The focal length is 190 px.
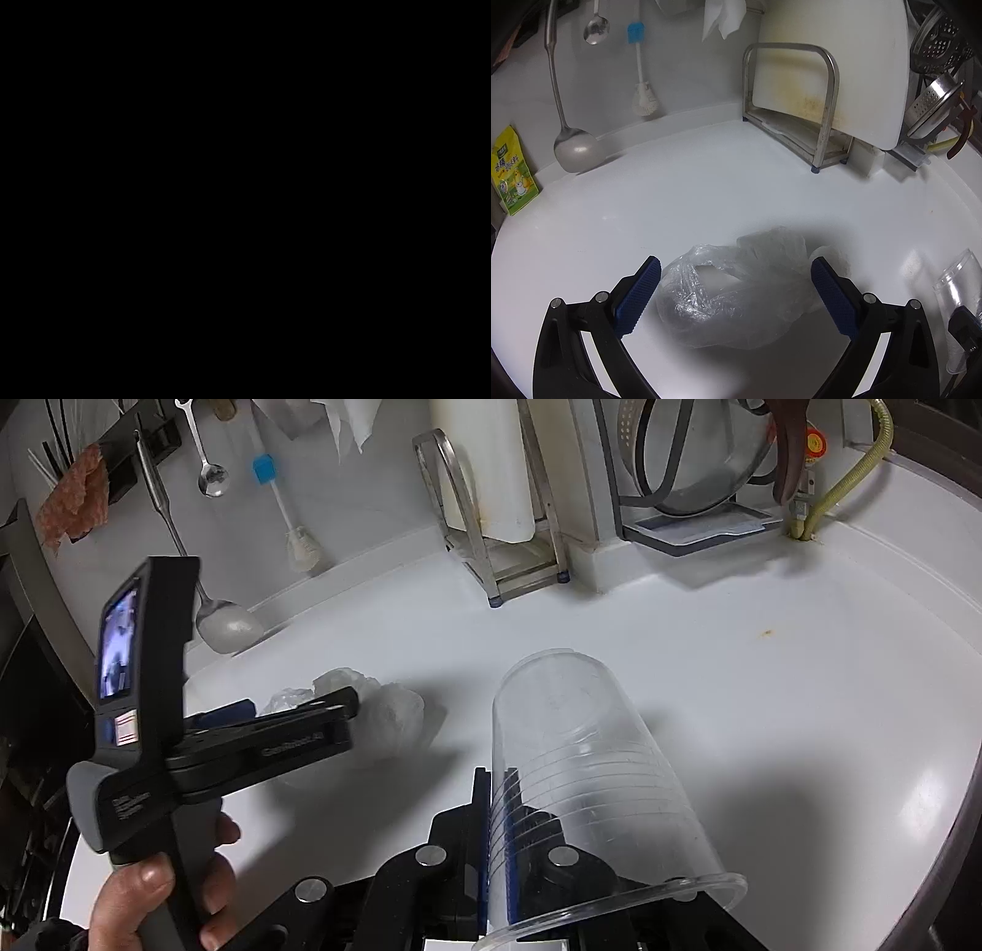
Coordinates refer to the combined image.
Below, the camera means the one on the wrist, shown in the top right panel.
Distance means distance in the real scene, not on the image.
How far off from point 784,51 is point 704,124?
0.22 m

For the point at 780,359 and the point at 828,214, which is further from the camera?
the point at 828,214

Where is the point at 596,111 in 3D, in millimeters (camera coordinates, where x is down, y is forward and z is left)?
(-171, 238, 256)

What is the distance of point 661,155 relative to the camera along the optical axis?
0.939 ft

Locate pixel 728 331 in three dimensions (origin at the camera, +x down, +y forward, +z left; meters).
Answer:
(0.082, 0.103, 0.005)

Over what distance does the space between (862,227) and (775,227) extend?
4.06 inches

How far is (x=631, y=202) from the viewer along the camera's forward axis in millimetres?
208

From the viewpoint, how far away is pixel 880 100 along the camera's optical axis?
127 mm

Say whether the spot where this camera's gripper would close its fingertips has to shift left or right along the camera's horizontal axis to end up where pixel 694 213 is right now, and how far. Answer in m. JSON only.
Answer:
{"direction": "left", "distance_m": 0.044}

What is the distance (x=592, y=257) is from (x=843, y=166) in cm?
36.1

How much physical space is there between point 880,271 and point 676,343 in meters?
0.19

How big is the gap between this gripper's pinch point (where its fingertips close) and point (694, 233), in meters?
0.06

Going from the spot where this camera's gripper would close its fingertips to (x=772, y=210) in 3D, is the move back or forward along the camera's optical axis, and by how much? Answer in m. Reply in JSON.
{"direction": "forward", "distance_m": 0.067}

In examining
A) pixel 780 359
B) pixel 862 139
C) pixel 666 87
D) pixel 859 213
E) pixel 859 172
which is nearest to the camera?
pixel 780 359

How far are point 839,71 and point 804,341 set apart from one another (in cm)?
26.5

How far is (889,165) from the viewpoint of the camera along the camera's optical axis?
10.10 inches

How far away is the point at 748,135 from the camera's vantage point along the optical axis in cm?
32.5

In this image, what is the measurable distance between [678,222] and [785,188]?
130 mm

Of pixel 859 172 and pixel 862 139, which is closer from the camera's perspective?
pixel 862 139

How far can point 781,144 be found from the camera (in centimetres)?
30.5

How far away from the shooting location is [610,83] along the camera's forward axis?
0.722 feet

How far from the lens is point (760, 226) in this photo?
0.601ft

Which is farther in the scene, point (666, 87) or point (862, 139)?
point (666, 87)

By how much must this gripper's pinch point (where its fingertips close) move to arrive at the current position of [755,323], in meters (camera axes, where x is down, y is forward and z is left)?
(0.041, -0.027, -0.013)

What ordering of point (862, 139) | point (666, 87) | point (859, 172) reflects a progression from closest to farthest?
point (862, 139), point (859, 172), point (666, 87)

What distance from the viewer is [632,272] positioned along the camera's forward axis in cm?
14.5

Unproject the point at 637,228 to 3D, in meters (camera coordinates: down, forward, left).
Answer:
(0.025, 0.180, 0.106)
